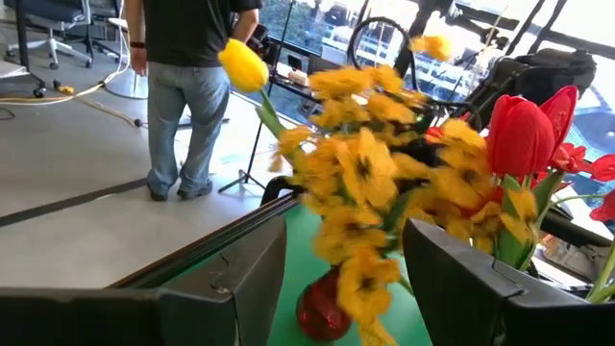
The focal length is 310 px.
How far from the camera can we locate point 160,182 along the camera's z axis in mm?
1852

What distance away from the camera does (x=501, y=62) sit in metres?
0.455

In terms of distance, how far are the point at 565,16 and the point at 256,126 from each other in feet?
9.564

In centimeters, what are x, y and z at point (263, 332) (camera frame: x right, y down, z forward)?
(-1.3, 4.3, 8.6)

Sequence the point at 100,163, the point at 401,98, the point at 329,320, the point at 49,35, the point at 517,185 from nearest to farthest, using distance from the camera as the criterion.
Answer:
the point at 517,185, the point at 401,98, the point at 329,320, the point at 100,163, the point at 49,35

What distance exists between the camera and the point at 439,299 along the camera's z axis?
76mm

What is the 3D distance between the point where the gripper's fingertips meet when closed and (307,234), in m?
0.428

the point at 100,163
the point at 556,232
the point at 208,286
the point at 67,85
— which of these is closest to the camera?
the point at 208,286

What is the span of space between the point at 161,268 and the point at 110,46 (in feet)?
15.209

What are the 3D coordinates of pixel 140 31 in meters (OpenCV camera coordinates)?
(-0.791, -0.676, 1.437)

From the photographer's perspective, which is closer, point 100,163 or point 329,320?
point 329,320

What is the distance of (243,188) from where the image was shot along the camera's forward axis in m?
2.285

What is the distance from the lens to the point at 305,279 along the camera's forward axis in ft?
1.428

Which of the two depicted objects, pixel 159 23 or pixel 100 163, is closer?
pixel 159 23

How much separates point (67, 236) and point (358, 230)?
1.719m

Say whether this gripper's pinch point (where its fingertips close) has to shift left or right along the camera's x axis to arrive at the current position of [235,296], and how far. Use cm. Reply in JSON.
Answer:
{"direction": "left", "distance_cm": 2.5}

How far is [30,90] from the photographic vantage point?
2547 millimetres

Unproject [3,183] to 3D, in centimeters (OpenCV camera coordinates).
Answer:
(-159.8, 3.5, 160.5)

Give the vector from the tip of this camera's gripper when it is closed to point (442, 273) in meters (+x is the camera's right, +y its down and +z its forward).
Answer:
(0.022, 0.004, -0.035)

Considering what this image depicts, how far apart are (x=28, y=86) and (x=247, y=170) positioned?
78.04 inches

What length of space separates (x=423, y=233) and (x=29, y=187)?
2.168 metres

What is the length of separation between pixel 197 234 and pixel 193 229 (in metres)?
0.054

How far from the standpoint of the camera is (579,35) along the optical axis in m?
2.411

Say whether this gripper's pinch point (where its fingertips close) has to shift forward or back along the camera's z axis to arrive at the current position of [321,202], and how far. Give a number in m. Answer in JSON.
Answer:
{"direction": "forward", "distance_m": 0.101}

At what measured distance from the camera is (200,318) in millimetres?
47

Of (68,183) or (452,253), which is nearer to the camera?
(452,253)

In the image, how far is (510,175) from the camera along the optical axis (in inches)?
6.79
